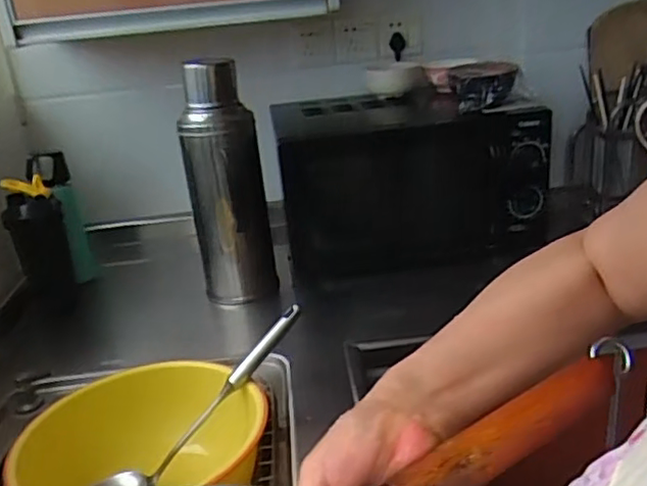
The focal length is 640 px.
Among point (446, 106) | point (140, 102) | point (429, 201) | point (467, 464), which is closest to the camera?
point (467, 464)

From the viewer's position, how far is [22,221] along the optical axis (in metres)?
1.094

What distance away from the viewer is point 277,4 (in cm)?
106.6

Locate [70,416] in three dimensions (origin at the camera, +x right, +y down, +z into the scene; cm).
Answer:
(-34.0, 23.3, 86.2)

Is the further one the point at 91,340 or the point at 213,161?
the point at 91,340

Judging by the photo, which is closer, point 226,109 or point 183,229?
point 226,109

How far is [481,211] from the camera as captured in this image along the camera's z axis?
1.123 m

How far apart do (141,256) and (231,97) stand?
0.534m

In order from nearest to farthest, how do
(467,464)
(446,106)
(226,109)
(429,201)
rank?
(467,464) < (226,109) < (429,201) < (446,106)

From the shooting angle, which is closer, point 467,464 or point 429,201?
point 467,464

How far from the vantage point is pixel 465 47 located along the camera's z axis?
52.06 inches

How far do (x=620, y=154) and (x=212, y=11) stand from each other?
77.5cm

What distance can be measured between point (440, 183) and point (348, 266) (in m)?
0.229

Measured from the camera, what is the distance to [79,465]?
86.4 cm

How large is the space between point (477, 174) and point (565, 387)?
74.3 cm

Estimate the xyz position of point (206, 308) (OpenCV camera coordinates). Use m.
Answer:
(-0.242, 0.136, 1.328)

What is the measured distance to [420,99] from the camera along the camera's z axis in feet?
4.158

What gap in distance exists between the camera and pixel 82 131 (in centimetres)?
150.4

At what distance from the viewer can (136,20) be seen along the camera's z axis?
1073 millimetres

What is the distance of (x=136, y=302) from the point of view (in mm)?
1277

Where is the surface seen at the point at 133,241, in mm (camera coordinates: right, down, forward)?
(-436, -4, 1466)

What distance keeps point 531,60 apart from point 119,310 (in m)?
0.963

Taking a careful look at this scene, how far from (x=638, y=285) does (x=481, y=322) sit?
10.2 cm
